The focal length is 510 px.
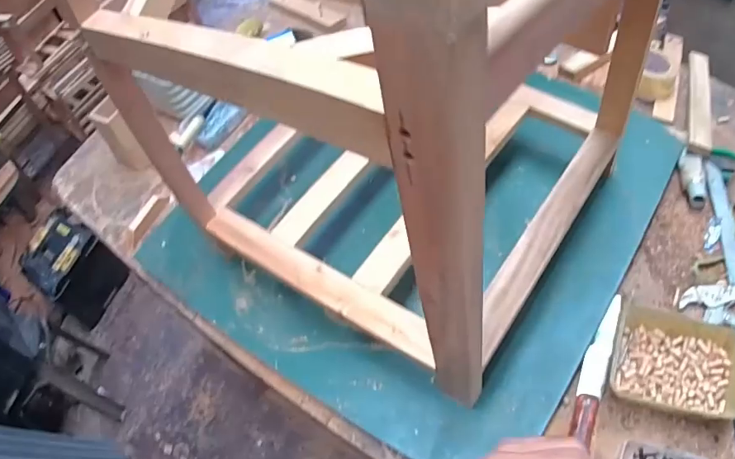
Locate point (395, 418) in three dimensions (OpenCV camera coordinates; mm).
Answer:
(28, 218, 562)

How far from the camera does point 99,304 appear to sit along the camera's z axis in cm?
188.4

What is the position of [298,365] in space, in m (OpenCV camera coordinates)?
(-0.091, 0.167, 0.626)

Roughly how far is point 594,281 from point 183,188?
1.776 ft

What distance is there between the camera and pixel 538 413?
525 millimetres

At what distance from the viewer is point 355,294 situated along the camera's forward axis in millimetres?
564

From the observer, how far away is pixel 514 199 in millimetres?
709

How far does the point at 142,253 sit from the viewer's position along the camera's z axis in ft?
2.666

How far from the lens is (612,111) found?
1.975 feet

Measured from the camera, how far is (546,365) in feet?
1.828

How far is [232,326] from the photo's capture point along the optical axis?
0.679 meters

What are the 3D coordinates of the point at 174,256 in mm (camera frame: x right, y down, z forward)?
(-308, 33, 767)

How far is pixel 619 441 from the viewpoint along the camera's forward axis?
51.6 centimetres

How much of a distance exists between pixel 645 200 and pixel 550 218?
23.0 centimetres

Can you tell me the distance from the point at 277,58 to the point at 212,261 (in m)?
0.509
